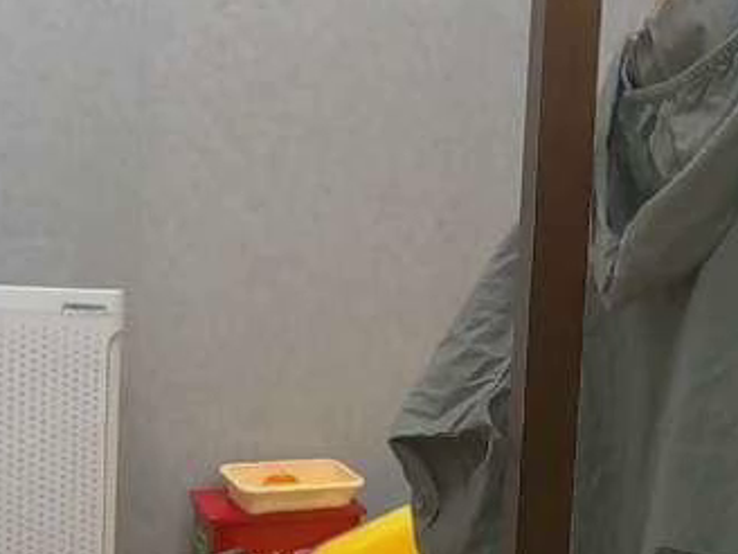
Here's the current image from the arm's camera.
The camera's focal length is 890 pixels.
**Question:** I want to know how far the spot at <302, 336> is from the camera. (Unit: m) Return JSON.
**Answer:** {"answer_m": 2.11}

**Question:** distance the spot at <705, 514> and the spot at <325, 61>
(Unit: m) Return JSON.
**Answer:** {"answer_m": 1.77}

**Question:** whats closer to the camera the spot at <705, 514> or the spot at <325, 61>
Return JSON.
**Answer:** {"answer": "spot at <705, 514>"}

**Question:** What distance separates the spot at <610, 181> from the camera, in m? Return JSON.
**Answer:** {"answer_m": 0.60}

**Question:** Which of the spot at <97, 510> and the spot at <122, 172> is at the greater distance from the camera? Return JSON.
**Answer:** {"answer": "spot at <122, 172>"}

